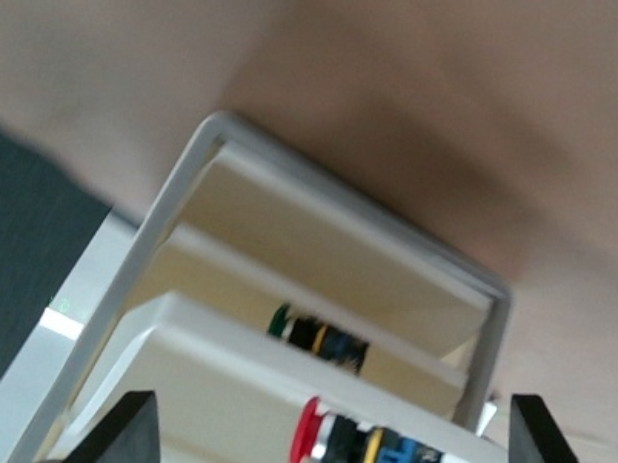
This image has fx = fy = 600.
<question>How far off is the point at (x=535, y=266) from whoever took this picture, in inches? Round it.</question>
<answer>It's about 17 in away.</answer>
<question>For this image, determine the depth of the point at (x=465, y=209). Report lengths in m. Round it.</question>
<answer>Somewhere near 0.40 m.</answer>
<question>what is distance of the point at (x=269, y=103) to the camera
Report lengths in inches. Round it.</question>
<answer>15 in from the camera.</answer>
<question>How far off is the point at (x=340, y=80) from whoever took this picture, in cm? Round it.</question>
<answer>Roughly 32 cm from the viewpoint.</answer>
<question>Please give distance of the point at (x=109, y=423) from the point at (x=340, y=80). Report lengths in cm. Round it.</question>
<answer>Straight line: 23 cm.</answer>
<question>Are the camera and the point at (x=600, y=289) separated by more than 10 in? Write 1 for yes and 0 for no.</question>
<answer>1</answer>
